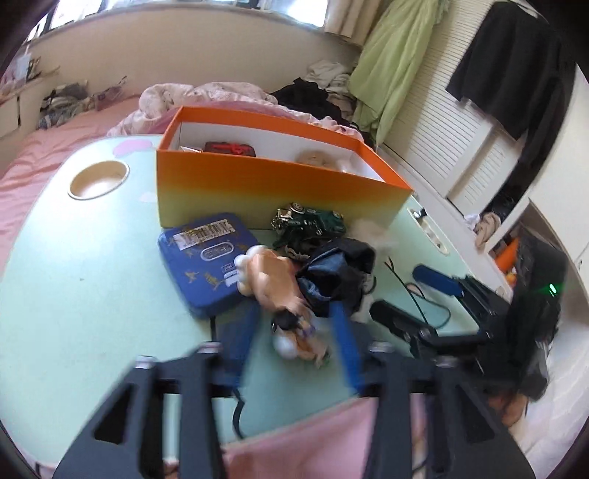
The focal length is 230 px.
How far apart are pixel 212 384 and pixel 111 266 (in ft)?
0.406

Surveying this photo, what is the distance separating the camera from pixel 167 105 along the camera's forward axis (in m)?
0.488

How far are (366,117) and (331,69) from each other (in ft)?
1.302

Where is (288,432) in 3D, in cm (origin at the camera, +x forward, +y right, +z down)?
(9.4, -0.2, 10.1)

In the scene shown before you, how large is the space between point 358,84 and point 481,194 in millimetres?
862

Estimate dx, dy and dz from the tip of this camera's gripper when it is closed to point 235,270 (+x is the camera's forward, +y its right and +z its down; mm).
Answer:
(4, -35, -21)

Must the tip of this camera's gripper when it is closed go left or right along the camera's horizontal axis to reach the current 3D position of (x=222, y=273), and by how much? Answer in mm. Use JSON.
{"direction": "left", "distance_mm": 42}

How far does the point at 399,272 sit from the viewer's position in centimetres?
22.6

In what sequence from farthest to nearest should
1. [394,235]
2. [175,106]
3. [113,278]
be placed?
[175,106] > [394,235] > [113,278]

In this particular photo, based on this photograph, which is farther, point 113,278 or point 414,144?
point 414,144

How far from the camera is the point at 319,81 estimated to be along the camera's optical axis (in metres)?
1.072

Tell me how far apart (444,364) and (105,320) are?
178 mm

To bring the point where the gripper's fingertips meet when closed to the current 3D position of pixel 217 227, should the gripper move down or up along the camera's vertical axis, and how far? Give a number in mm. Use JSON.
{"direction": "up", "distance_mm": 49}

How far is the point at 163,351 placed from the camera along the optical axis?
104mm

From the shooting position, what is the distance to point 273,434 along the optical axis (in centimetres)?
9.1

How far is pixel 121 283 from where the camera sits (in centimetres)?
12.0

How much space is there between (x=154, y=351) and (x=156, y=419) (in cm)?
6.7

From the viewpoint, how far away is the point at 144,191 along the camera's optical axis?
18.2 cm

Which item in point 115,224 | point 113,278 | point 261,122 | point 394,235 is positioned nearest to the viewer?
point 113,278

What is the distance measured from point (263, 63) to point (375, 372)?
4.616 feet

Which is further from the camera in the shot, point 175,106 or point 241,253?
point 175,106

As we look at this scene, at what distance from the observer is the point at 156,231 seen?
0.158 metres

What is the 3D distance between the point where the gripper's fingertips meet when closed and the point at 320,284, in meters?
0.021

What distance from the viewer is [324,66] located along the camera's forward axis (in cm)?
103.3

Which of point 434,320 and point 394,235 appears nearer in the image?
point 434,320

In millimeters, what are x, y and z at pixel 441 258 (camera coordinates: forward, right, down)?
(282, 217, 15)

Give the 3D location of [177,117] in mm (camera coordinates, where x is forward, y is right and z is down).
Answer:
(179, -116, -130)
